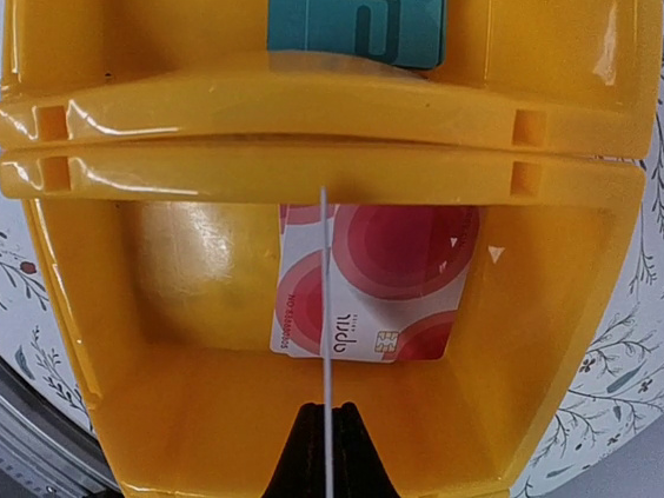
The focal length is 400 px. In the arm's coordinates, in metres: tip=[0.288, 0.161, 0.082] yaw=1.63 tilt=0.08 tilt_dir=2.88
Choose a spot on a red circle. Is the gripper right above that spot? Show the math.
Red circle: at (396, 251)
Spot straight below the gripper: (322, 297)
Error right in the image ≈ 0.026 m
Error up in the image ≈ 0.019 m
Image right, in the arm's axes = (cos(yaw), sin(yaw)) = (cos(1.63), sin(1.63)) = (-0.059, 0.998)
Image up, in the arm's axes = (-sin(yaw), cos(yaw)) = (-0.998, -0.059)
Move = error right × image right + error up × image up = 0.026 × (-0.059, 0.998) + 0.019 × (-0.998, -0.059) = (-0.020, 0.025) m
Goal = tip + move = (0.288, 0.161) + (-0.020, 0.025) = (0.268, 0.186) m
Length of the move = √((-0.020)² + 0.025²) = 0.032 m
Lined up (within 0.02 m)? 0.032 ≥ 0.02, so no
